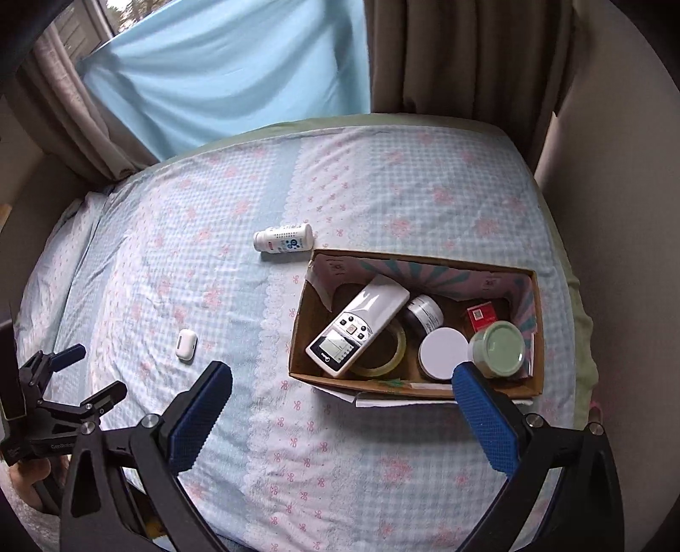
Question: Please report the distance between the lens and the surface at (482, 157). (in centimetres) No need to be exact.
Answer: About 49cm.

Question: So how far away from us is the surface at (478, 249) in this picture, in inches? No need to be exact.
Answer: Around 16in.

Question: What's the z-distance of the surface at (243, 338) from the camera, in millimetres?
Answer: Somewhere near 421mm.

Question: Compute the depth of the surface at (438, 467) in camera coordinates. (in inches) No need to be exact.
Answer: The camera is 11in from the surface at (438, 467).

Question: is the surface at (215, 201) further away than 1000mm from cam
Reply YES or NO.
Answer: NO

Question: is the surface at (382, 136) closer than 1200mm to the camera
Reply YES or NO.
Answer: YES

